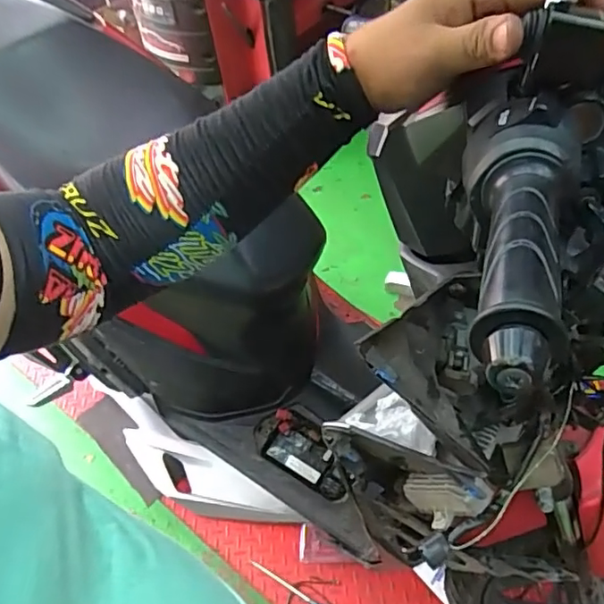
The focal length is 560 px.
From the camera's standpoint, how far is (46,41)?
0.973 metres

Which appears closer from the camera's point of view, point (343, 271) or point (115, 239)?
point (115, 239)

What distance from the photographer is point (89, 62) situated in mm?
969

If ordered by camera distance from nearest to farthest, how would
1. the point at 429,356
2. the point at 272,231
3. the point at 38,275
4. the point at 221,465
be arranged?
the point at 38,275 → the point at 429,356 → the point at 272,231 → the point at 221,465

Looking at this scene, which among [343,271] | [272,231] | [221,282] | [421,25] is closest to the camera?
[421,25]

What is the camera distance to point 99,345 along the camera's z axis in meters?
0.998

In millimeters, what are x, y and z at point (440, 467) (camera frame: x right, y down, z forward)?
(133, 158, 520)

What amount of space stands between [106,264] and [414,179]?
0.791 feet

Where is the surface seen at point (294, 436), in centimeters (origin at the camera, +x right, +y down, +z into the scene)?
(-1.3, 25.4, 104.9)

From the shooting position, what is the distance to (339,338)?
1129mm

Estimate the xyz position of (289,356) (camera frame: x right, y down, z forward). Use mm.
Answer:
(-22, 109, 1098)

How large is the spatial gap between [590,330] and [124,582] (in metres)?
0.428

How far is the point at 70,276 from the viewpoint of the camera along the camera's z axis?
0.369 m

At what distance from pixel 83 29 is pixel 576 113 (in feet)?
2.872

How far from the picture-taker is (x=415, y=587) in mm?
1122

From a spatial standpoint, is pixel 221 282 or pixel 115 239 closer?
pixel 115 239

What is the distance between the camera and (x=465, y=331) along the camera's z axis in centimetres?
49.1

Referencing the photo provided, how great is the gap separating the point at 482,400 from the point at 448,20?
14.77 inches

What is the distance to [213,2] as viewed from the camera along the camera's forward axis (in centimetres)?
203.5

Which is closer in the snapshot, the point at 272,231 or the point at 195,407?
the point at 272,231

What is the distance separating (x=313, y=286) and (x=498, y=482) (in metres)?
0.689

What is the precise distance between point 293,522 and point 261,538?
0.253 feet

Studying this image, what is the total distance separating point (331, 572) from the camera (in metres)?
1.155
